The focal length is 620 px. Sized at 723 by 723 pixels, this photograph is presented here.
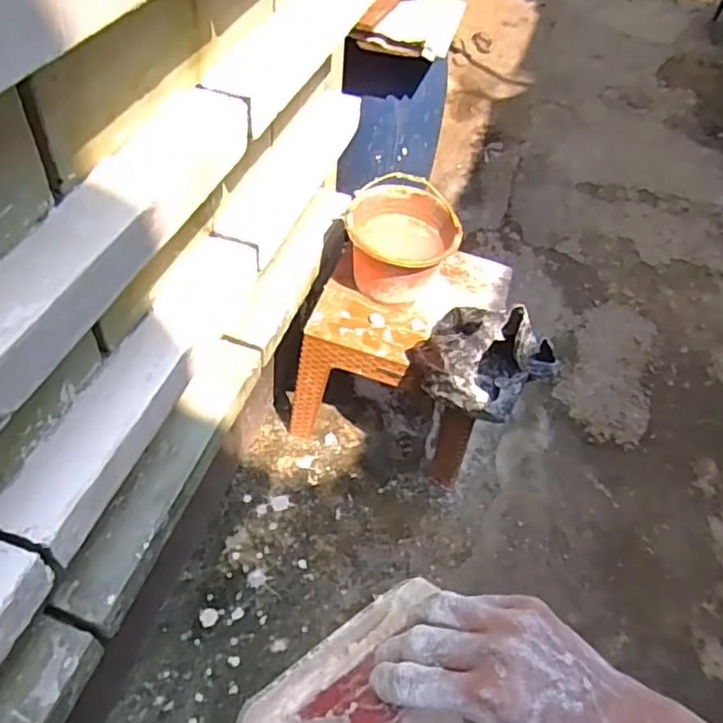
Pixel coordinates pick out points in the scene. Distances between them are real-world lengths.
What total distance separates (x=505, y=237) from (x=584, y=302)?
417 millimetres

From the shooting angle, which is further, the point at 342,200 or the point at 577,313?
the point at 577,313

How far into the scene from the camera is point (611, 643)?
1.556 meters

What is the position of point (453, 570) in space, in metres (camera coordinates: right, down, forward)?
(0.246, 0.558, 1.644)

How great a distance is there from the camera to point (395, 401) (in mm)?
1934

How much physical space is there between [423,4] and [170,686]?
1.841m

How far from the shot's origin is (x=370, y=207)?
1512 mm

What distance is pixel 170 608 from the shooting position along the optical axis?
146.3 cm

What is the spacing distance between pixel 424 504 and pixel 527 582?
33.8cm

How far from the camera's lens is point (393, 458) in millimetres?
1834

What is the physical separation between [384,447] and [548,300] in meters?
0.856

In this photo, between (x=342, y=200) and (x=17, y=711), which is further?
(x=342, y=200)

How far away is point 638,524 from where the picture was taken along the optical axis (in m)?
1.762

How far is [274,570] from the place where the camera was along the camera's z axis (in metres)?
1.568

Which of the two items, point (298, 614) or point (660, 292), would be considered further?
point (660, 292)

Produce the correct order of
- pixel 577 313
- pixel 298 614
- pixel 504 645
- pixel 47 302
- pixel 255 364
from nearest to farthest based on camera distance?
pixel 504 645, pixel 47 302, pixel 255 364, pixel 298 614, pixel 577 313

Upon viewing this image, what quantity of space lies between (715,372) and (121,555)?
2.001 meters

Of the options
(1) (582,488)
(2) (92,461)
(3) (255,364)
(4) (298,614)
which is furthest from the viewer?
(1) (582,488)

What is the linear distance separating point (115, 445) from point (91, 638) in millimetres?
350

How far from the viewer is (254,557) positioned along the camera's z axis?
1.581 m

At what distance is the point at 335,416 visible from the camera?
1.866 meters

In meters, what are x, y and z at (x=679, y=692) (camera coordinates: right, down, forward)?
(0.767, 0.797, 1.486)

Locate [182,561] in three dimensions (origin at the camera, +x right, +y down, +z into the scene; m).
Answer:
(-0.442, 0.493, 1.522)
